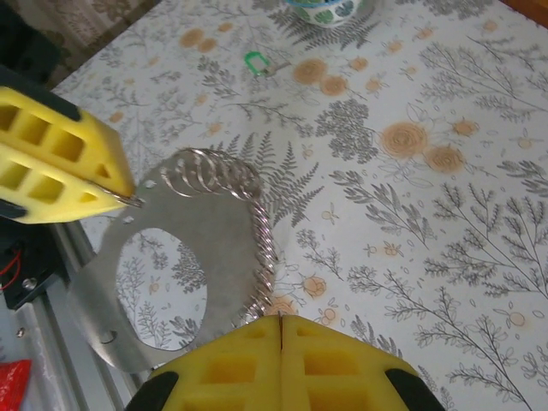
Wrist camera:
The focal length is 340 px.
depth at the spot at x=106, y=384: 29.9 cm
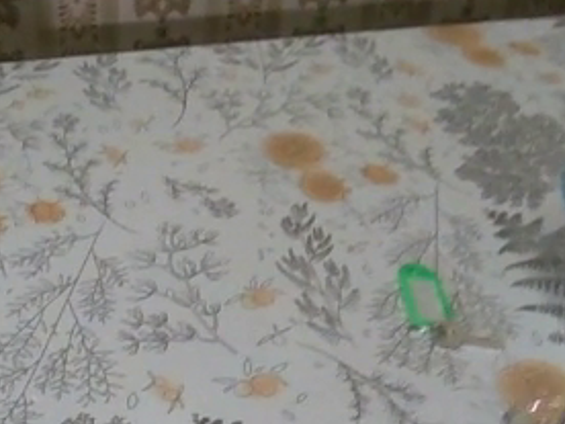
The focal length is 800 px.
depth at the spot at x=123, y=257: 42.3 cm
